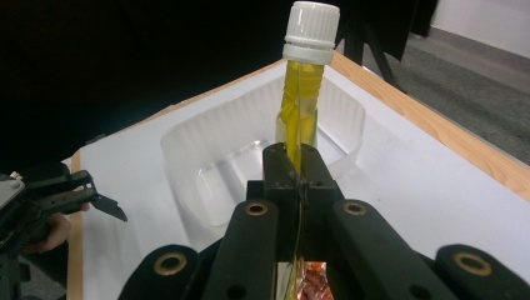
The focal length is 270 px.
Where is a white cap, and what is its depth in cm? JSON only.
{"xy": [314, 18], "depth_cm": 9.8}
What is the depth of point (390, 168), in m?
0.365
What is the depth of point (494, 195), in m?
0.316
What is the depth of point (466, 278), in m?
0.050
